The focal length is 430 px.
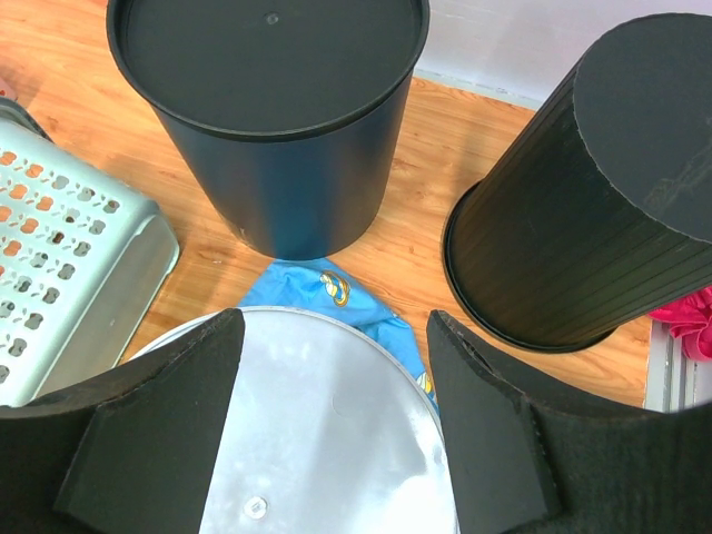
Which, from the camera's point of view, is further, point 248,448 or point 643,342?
point 643,342

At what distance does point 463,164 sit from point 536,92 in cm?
16.4

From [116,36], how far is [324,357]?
279 mm

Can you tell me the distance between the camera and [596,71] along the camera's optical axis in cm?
28.9

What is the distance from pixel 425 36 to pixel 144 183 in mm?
408

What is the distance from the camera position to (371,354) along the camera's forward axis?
224mm

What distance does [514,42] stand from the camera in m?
0.556

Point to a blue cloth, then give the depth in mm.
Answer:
[335, 292], 491 mm

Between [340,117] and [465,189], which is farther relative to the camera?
[465,189]

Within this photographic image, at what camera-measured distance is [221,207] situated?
44.6cm

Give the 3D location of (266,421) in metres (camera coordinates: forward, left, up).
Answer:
(0.213, 0.043, -0.077)

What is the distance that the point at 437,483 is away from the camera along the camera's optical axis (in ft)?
0.675

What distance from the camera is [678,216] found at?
0.255 m

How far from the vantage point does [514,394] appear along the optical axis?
0.078 meters

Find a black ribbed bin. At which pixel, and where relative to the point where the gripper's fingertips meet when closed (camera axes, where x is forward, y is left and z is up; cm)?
(579, 189), offset (13.7, -15.7, 6.9)

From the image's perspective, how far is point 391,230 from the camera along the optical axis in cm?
54.4

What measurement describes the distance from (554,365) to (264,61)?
0.437 meters

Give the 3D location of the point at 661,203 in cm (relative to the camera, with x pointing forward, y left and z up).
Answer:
(25.8, -18.6, 3.7)
